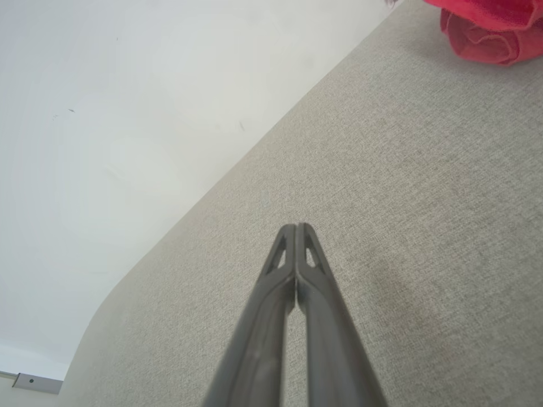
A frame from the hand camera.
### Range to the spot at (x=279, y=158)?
Its depth is about 0.317 m.

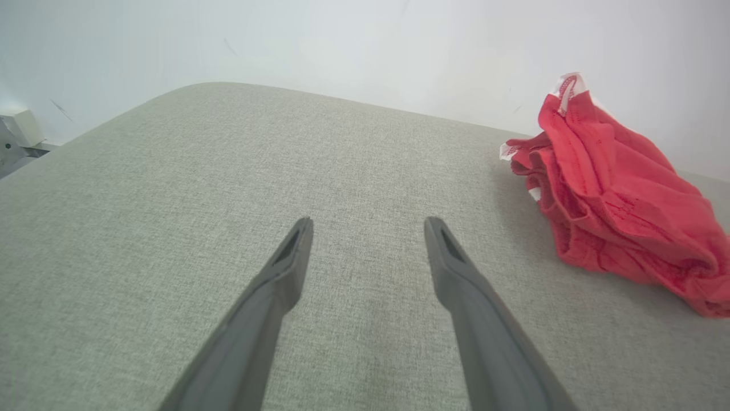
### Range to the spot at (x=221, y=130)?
Its depth is about 0.287 m.

